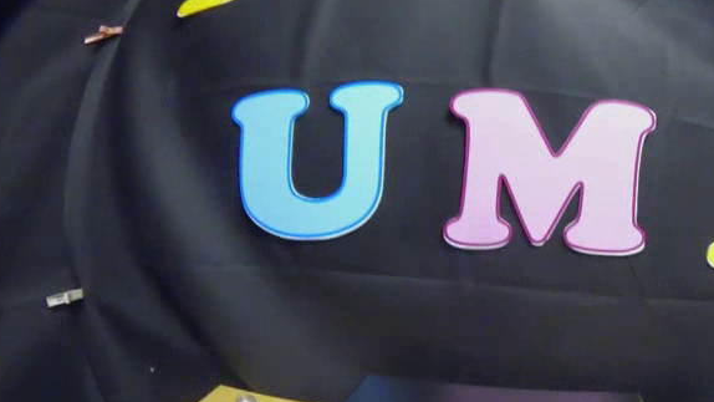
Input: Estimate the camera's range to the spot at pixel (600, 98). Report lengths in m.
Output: 0.630 m
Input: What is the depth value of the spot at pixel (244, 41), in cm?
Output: 83.0 cm
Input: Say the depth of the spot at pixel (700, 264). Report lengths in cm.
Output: 55.8 cm
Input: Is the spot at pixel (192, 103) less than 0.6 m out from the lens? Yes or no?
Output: no
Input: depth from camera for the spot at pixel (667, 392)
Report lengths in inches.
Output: 22.0 in
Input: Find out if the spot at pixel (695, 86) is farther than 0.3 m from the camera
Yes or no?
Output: yes
